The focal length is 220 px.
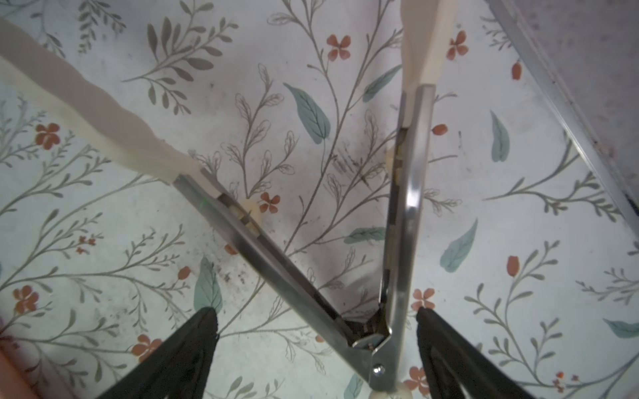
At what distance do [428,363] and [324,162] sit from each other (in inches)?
3.76

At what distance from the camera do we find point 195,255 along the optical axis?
128mm

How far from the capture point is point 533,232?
0.127 metres

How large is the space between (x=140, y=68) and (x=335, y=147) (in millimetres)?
114

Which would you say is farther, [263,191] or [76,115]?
[263,191]

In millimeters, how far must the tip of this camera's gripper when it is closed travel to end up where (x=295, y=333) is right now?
47

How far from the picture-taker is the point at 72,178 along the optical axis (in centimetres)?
12.6

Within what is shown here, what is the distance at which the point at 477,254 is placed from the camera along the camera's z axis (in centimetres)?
12.8

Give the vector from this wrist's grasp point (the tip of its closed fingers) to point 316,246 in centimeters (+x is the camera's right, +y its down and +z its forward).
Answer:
(0.1, -2.2, 3.3)

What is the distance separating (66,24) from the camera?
0.120 m

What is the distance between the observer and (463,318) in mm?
130

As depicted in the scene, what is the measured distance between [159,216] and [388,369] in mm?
145

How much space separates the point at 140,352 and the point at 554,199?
0.253 m

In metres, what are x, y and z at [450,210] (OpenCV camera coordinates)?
(0.075, 0.009, 0.126)

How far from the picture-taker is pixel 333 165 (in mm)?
125

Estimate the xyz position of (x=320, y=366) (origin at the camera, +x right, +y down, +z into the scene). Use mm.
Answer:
(2, 96, 132)

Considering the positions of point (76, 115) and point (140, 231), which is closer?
point (76, 115)

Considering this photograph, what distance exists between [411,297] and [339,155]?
3.43 inches

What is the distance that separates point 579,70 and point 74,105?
0.282 metres

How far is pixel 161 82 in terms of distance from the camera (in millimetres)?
122

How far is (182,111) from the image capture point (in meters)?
0.123

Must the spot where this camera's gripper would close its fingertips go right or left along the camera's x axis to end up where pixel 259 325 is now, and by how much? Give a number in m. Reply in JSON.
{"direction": "left", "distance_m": 0.033}

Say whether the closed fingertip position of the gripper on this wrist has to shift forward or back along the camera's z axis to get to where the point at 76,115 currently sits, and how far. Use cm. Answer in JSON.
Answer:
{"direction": "back", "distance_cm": 2.5}

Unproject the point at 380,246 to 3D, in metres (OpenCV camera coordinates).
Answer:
(0.036, 0.028, 0.128)
